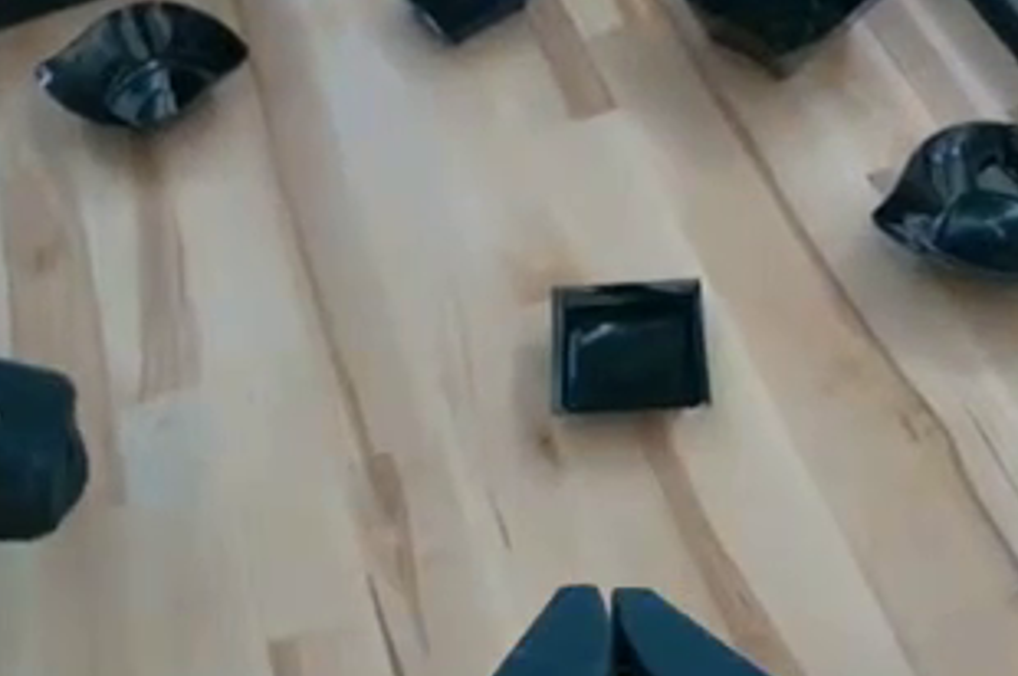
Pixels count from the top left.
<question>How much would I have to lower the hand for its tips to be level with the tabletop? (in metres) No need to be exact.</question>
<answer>I'd estimate 0.28 m.</answer>
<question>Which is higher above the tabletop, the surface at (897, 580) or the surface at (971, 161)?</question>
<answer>It's the surface at (971, 161).</answer>
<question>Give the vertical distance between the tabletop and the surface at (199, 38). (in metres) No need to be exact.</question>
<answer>Its height is 0.02 m.</answer>
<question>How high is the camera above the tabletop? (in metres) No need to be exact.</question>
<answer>The camera is at 0.38 m.</answer>
